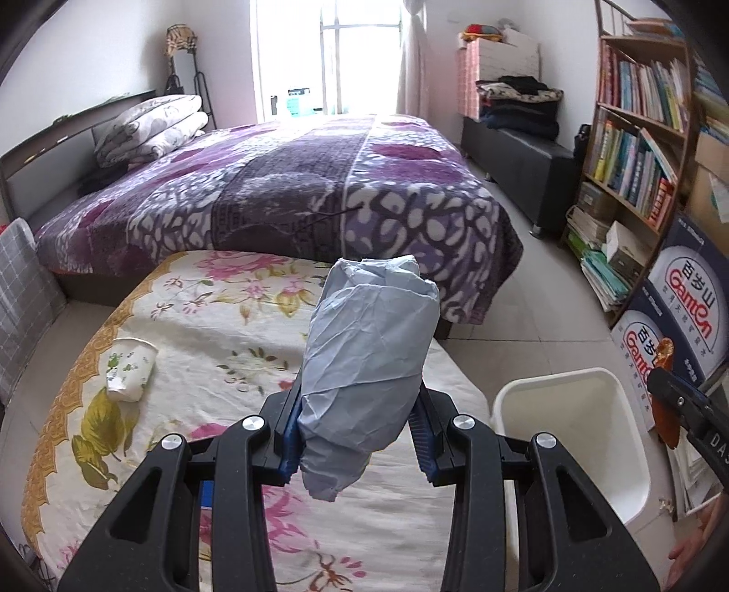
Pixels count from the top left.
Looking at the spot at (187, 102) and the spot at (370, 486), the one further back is the spot at (187, 102).
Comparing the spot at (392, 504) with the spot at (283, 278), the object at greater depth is the spot at (283, 278).
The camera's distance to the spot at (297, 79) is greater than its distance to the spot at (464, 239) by 1480 millimeters.
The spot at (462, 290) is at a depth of 438 millimeters.
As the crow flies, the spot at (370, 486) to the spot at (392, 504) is 27 millimeters.
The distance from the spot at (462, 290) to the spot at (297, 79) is 2572 millimeters.
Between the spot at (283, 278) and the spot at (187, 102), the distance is 1810 millimeters.
